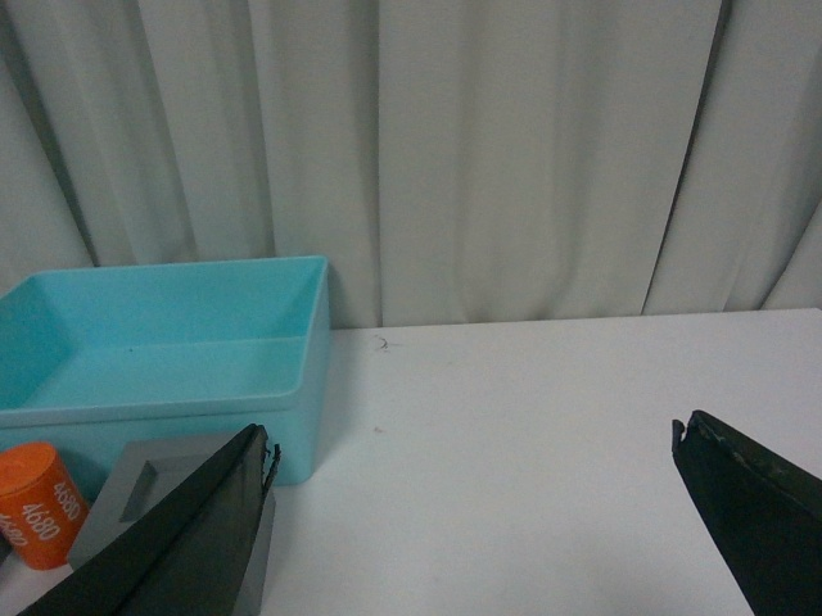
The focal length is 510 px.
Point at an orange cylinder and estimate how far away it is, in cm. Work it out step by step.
Location: (44, 510)
Edge pixels: (44, 443), (44, 569)
Size in the image = 569 - 443 = 126 px
True size ≈ 9.0 cm
Distance = focal length · true size / size in the image = 510 · 9.0 / 126 = 36.4 cm
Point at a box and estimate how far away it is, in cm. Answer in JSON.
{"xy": [118, 356], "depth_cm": 57.6}
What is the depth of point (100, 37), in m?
0.43
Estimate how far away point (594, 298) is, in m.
0.61
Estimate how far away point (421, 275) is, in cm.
57.8
